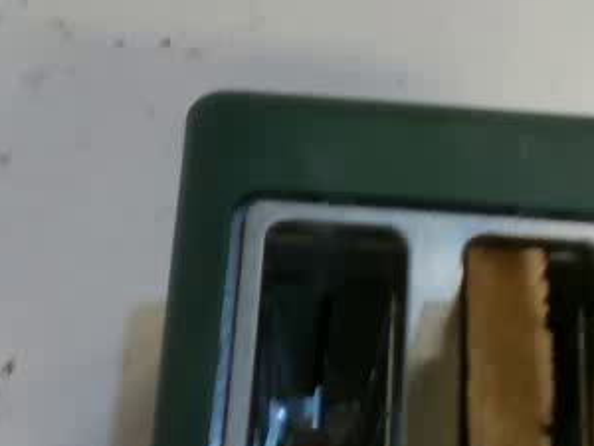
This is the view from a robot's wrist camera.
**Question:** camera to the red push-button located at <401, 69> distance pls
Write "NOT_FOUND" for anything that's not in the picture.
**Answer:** NOT_FOUND

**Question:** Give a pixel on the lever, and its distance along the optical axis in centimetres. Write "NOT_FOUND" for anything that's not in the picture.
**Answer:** NOT_FOUND

**Question:** I'd like the distance from the camera to the toaster located at <426, 145>. Write "NOT_FOUND" for anything that's not in the picture.
**Answer:** About 29.6 centimetres.

